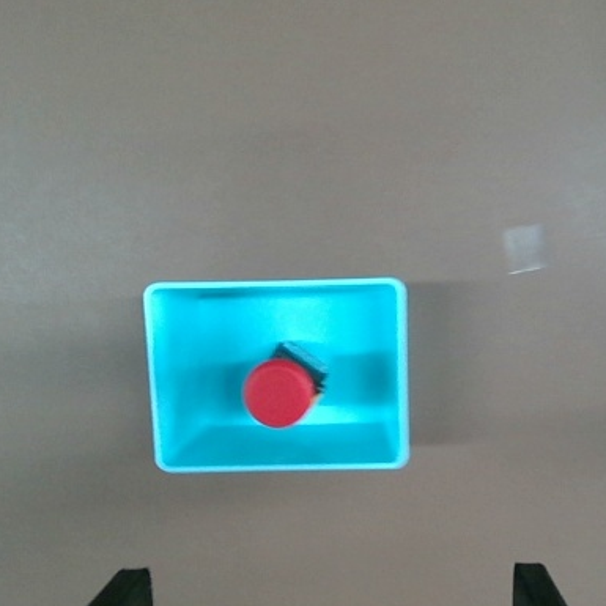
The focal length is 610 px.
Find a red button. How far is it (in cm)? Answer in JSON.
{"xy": [279, 394], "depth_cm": 33.3}
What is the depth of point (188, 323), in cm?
38.2
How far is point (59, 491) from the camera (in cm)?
42.2
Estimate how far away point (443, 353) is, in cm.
40.9
